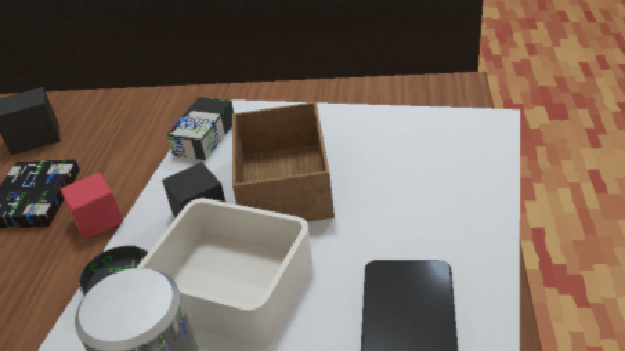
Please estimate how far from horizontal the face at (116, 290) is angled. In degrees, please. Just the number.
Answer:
0
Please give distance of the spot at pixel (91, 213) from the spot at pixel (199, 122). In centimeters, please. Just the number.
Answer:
16.5
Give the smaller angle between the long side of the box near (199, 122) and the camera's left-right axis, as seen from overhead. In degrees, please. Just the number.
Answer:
70
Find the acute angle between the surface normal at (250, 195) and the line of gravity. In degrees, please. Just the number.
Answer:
90
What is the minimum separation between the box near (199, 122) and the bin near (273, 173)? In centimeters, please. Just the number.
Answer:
3.5
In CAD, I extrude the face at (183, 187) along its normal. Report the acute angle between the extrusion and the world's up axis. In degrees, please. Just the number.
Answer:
0
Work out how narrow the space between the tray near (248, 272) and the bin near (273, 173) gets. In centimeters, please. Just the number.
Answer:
1.0
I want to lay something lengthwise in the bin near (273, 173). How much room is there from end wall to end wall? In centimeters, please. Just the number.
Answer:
11.6
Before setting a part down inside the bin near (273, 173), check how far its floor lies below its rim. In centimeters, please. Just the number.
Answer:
5.2
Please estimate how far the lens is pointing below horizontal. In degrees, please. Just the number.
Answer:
38
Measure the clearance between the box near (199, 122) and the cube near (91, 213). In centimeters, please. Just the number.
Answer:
9.1
